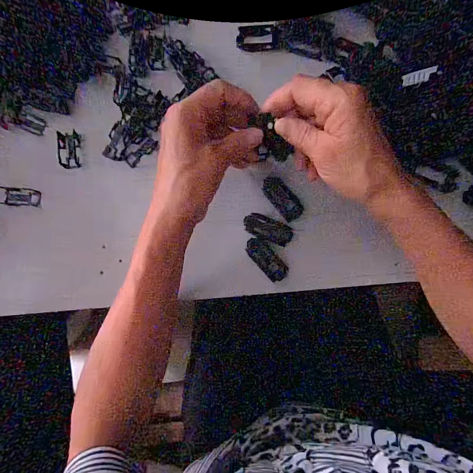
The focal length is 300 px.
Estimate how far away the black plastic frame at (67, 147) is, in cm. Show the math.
Opposite edges: (73, 129), (74, 168)
True span: about 4.4 cm
Span in pixels = sqrt((74 - 73)^2 + (168 - 129)^2) = 39 px
Distance from the camera = focal length * true span / span in pixels = 300 * 4.4 / 39 = 33.8 cm
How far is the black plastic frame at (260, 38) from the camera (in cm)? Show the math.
Opposite edges: (235, 40), (278, 37)
True span: about 4.8 cm
Span in pixels = sqrt((278 - 235)^2 + (40 - 37)^2) = 43 px
Distance from the camera = focal length * true span / span in pixels = 300 * 4.8 / 43 = 33.5 cm
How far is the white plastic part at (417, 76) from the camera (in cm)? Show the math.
Opposite edges: (401, 80), (437, 70)
True span: about 3.5 cm
Span in pixels = sqrt((437 - 401)^2 + (80 - 70)^2) = 37 px
Distance from the camera = focal length * true span / span in pixels = 300 * 3.5 / 37 = 28.4 cm
